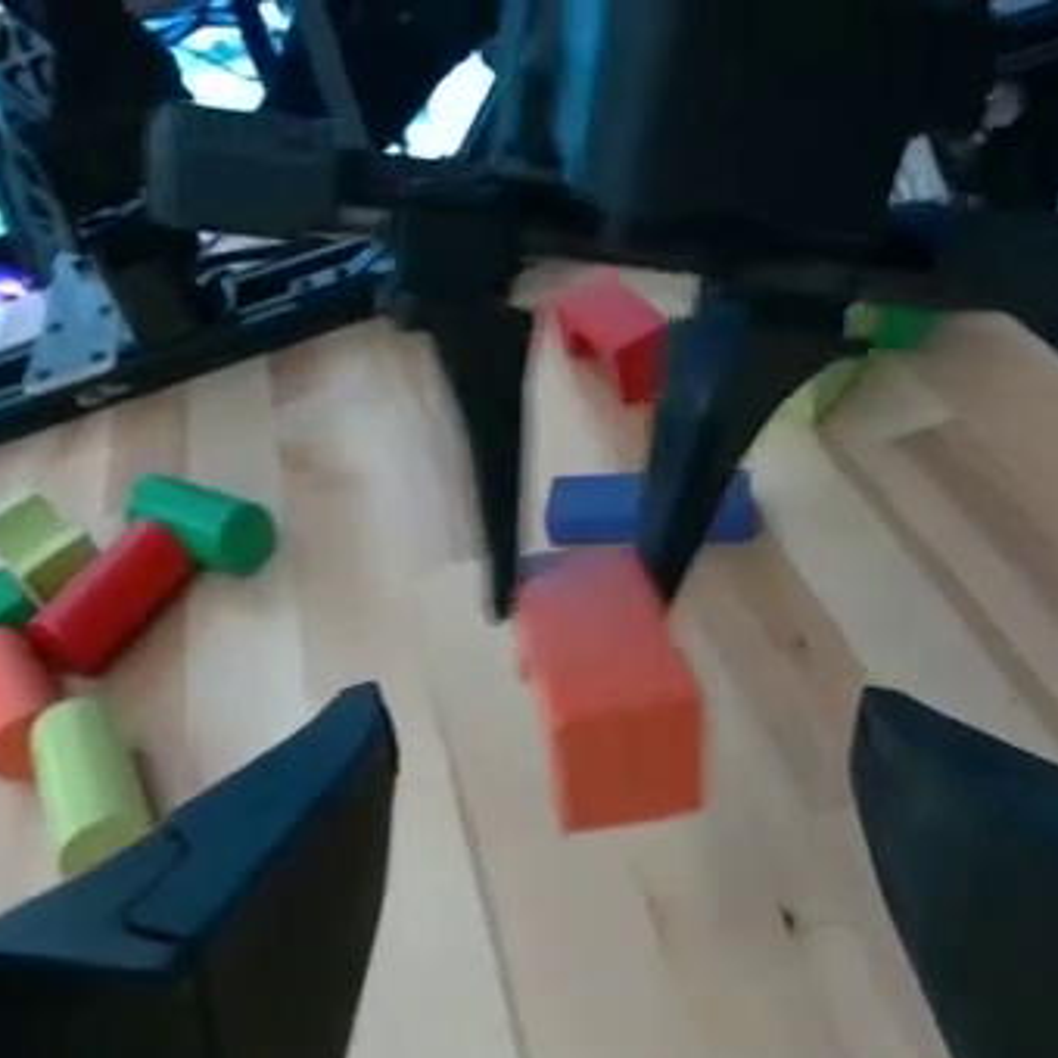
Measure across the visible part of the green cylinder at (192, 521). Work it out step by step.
True size ≈ 6.5 cm
Edges: (127, 500), (272, 548)
Size in pixels = √((272 − 127)² + (548 − 500)²) = 153 px
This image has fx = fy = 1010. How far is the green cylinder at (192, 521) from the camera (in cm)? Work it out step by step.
Depth = focal length × true size / size in pixels = 1010 × 6.5 / 153 = 42.9 cm
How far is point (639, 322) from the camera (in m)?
0.43
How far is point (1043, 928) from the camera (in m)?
0.07
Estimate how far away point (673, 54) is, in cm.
13.7
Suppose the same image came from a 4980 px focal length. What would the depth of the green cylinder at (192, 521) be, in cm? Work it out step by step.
Depth = focal length × true size / size in pixels = 4980 × 6.5 / 153 = 211.6 cm
